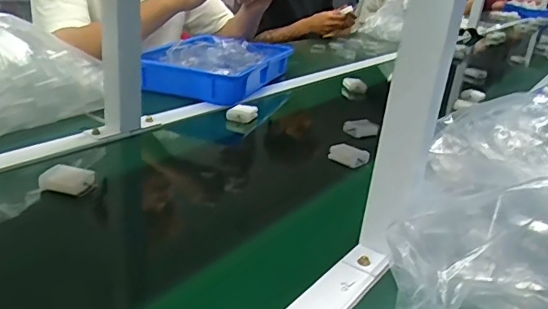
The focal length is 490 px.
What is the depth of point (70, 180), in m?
0.561
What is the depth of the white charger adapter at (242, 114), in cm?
87.0
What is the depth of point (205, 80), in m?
1.027
